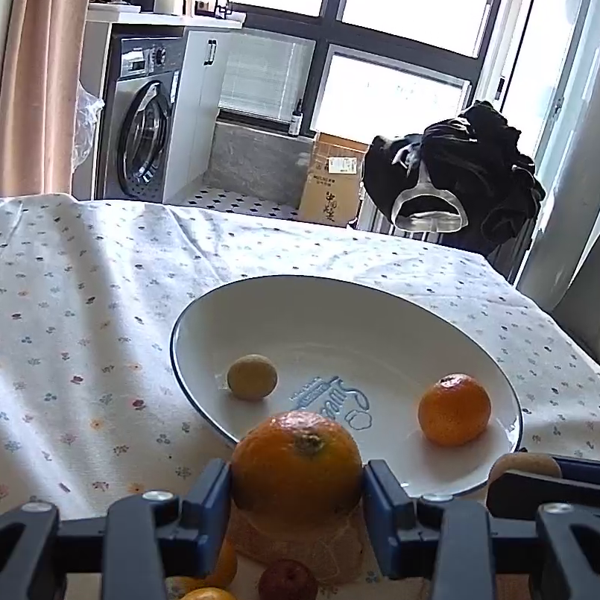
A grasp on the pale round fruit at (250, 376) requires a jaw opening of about 2.9 cm.
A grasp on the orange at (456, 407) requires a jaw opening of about 4.4 cm.
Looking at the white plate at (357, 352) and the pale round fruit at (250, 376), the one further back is the white plate.
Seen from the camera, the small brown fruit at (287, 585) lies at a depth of 21.0 cm.
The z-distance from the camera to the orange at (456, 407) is 30.7 cm.
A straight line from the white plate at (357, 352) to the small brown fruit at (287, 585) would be 20.0 cm long.
